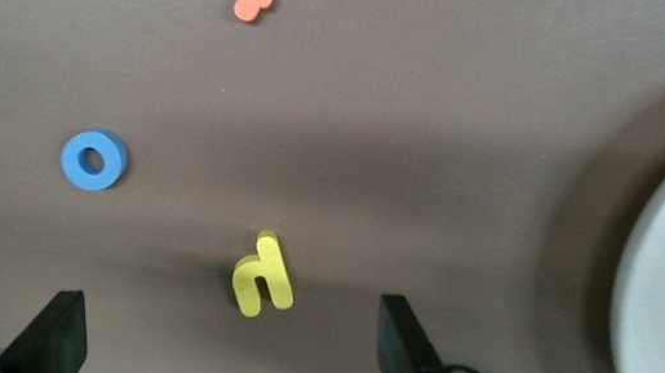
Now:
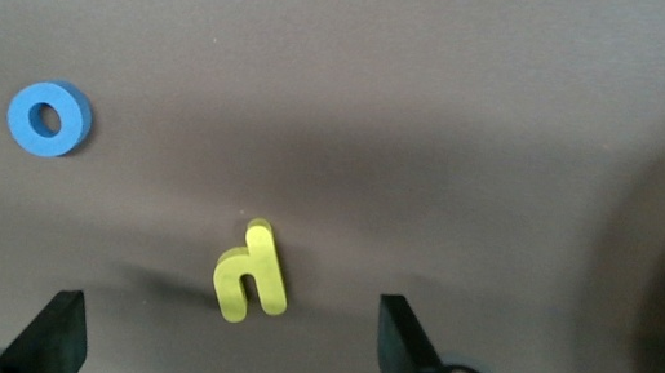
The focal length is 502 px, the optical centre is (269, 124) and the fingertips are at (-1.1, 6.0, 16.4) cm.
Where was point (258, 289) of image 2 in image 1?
[269, 288]
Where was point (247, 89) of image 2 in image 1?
[251, 126]
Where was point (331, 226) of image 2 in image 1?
[326, 231]
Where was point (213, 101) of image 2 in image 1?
[224, 137]
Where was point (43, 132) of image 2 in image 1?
[89, 171]
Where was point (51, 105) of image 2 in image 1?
[95, 149]
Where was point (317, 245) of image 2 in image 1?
[316, 248]
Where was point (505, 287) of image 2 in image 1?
[475, 267]
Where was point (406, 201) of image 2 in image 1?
[389, 204]
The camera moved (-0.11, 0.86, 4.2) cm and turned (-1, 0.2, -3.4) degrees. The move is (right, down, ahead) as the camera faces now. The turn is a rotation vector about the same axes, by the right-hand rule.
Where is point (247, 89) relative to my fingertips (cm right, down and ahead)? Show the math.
In image 1: (251, 126)
Lens distortion: small
Corrected for the turn = (251, 126) rotated by (1, -0.2, 3.4) degrees = (249, 116)
Disparity in y = 116 − 89 = 27 px
Pixels from centre = 116 − 124 = -8 px
Depth = (focal length × move down − pixels from centre × move ahead) ÷ disparity = (502 × 0.86 − (-8) × 4.2) ÷ 27 = (431.72 − (-33.6)) ÷ 27 = 465.32 ÷ 27 = 17.2 cm
Right of the camera = (x − centre x) × depth ÷ focal length = (247 − 269) × 17.2 ÷ 502 = -0.8 cm
Down from the camera = (y − centre y) × depth ÷ focal length = (89 − 124) × 17.2 ÷ 502 = -1.2 cm
Offset = (right, down, depth) − fingertips = (-0.8, -1.2, 17.2) − (-1.1, 6.0, 16.4) = (0.3, -7.2, 0.8) cm
If I closed now, would that point be between the fingertips? no
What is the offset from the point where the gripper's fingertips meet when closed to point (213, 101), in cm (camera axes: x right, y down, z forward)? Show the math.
In image 1: (224, 137)
Lens distortion: small
Corrected for the turn = (224, 137) rotated by (1, -0.2, 3.4) degrees = (222, 126)
Disparity in y = 126 − 101 = 25 px
Pixels from centre = 126 − 124 = 2 px
Depth = (focal length × move down − pixels from centre × move ahead) ÷ disparity = (502 × 0.86 − 2 × 4.2) ÷ 25 = (431.72 − 8.4) ÷ 25 = 423.32 ÷ 25 = 16.9 cm
Right of the camera = (x − centre x) × depth ÷ focal length = (213 − 269) × 16.9 ÷ 502 = -1.9 cm
Down from the camera = (y − centre y) × depth ÷ focal length = (101 − 124) × 16.9 ÷ 502 = -0.8 cm
Offset = (right, down, depth) − fingertips = (-1.9, -0.8, 16.9) − (-1.1, 6.0, 16.4) = (-0.8, -6.8, 0.5) cm
If I closed now, would that point be between the fingertips? no
